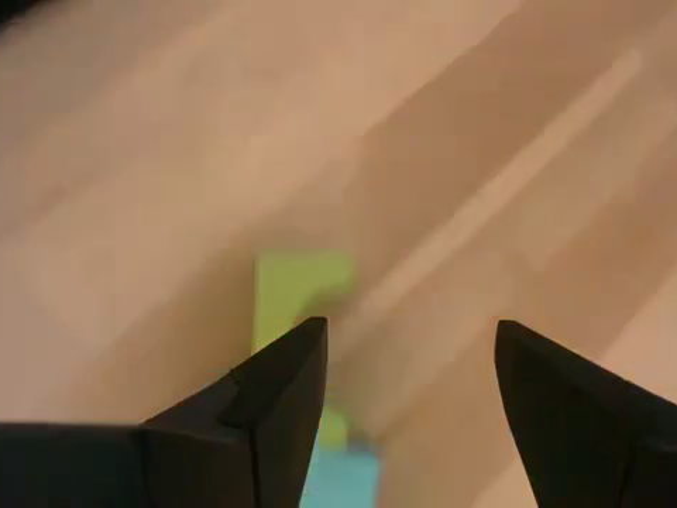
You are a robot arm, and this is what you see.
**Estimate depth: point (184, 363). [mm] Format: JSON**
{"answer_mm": 156}

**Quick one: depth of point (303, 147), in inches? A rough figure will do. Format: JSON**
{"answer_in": 7}

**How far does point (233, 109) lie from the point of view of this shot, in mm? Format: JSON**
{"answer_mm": 165}

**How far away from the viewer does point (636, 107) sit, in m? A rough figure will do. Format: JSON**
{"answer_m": 0.21}

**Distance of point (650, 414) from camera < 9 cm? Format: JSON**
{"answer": true}

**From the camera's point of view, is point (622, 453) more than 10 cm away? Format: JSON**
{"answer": false}

